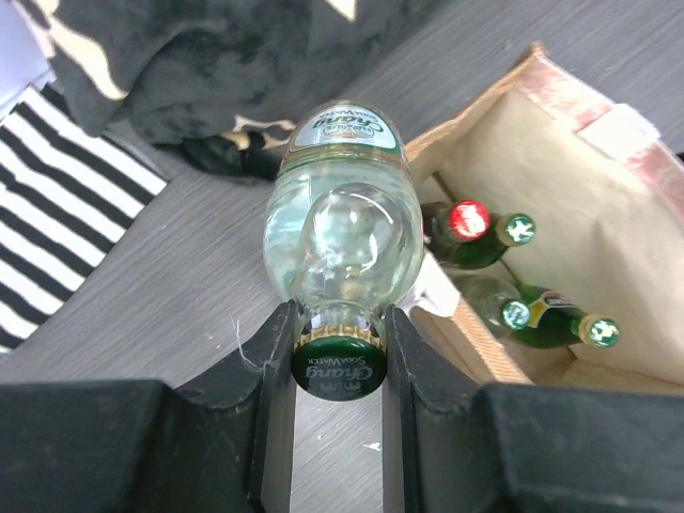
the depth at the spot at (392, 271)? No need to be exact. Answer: Roughly 15 cm.
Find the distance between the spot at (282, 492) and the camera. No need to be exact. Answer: Roughly 10 cm.
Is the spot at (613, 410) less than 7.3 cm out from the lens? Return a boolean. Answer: True
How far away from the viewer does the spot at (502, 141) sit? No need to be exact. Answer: Roughly 36 cm.
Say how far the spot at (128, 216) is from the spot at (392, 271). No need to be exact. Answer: Roughly 46 cm.
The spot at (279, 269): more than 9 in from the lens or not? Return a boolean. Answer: False
